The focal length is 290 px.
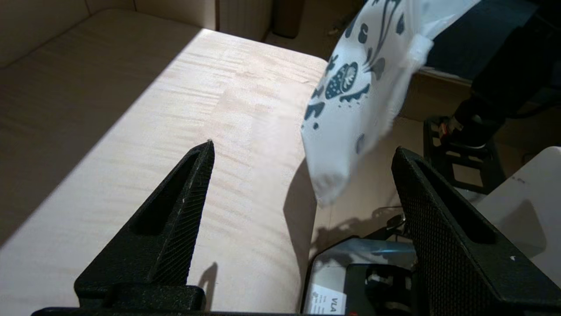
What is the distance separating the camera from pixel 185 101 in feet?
1.028

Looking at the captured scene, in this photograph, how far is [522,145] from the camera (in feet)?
5.084

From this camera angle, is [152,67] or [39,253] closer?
[39,253]

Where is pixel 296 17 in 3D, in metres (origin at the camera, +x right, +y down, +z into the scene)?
(0.114, -0.965, 1.859)

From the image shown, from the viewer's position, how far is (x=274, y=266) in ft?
0.709

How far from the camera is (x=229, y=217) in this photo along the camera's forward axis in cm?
23.4

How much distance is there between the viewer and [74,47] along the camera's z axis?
0.347 m

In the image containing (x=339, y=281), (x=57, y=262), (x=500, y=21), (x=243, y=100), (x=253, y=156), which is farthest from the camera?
(x=500, y=21)

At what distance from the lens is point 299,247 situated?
0.771ft

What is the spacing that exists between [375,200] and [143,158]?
1.126m

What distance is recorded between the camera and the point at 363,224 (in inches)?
45.34

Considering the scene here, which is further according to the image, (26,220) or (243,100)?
(243,100)

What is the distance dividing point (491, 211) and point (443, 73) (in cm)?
112.4

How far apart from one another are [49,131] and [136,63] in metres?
0.128

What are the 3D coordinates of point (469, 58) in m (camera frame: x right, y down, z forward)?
(0.809, -0.450, 1.196)

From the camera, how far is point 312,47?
189.7 centimetres

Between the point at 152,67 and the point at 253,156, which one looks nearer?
the point at 253,156

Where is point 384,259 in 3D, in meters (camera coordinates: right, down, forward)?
(0.292, 0.265, 0.791)

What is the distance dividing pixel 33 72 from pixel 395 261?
84.9 cm

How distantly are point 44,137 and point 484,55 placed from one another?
1.461 meters

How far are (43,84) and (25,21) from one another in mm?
83

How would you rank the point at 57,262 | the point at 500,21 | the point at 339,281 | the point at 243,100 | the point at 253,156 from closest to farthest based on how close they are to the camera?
the point at 57,262 → the point at 253,156 → the point at 243,100 → the point at 339,281 → the point at 500,21

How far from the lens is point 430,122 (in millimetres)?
655
